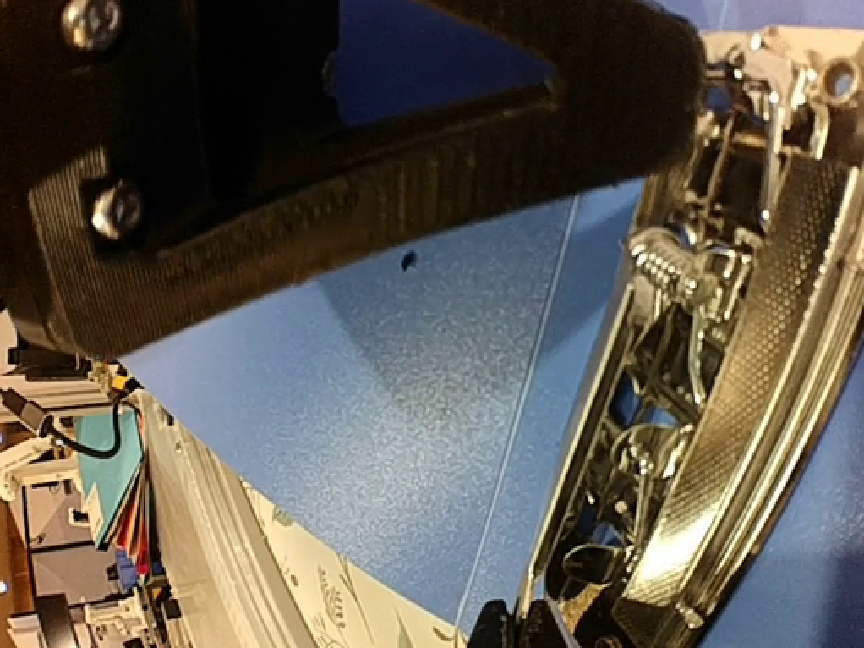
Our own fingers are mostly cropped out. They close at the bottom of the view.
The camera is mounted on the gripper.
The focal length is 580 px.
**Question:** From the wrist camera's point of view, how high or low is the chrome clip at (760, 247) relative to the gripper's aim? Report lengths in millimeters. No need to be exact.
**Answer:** 67 up

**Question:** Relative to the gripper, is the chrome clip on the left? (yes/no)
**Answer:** no

